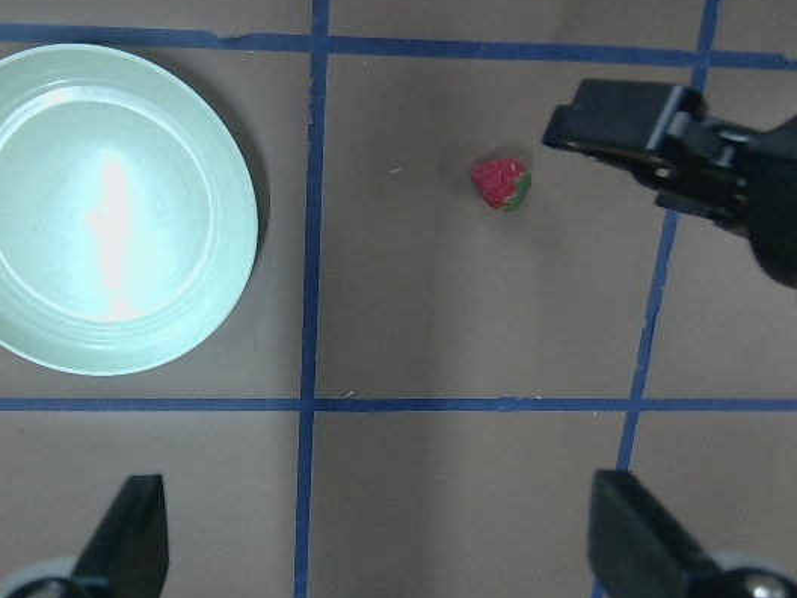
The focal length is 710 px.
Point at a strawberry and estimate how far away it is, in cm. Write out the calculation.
Location: (503, 180)
Edge pixels: (476, 184), (529, 184)
Size in pixels = 529 - 476 = 53 px
Physical size: about 3.2 cm
Distance from the camera = focal length * physical size / size in pixels = 710 * 3.2 / 53 = 42.9 cm
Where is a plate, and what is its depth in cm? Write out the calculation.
Location: (88, 203)
Edge pixels: (15, 353), (158, 67)
Size in pixels = sqrt((158 - 15)^2 + (353 - 67)^2) = 320 px
Physical size: about 19.7 cm
Distance from the camera = focal length * physical size / size in pixels = 710 * 19.7 / 320 = 43.7 cm
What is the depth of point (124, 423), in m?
0.490
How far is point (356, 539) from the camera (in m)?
0.534
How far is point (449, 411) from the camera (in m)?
0.504
